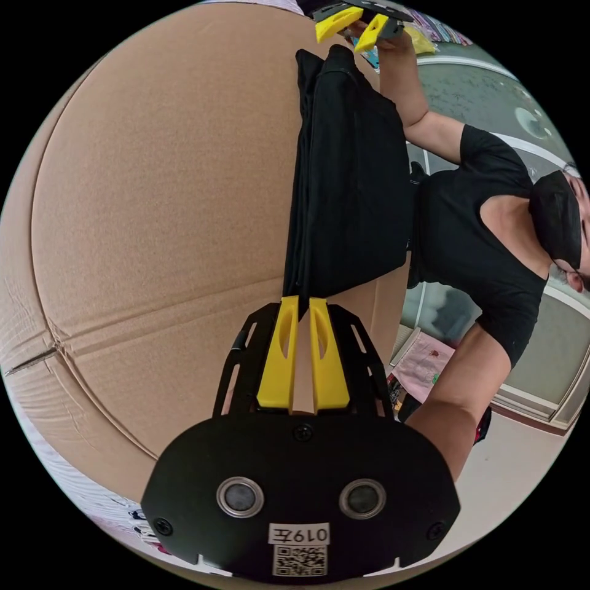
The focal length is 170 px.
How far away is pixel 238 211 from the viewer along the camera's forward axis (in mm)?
116

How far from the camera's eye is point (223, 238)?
11.6 centimetres

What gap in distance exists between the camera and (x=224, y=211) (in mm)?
109

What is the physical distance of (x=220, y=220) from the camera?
11.0 cm
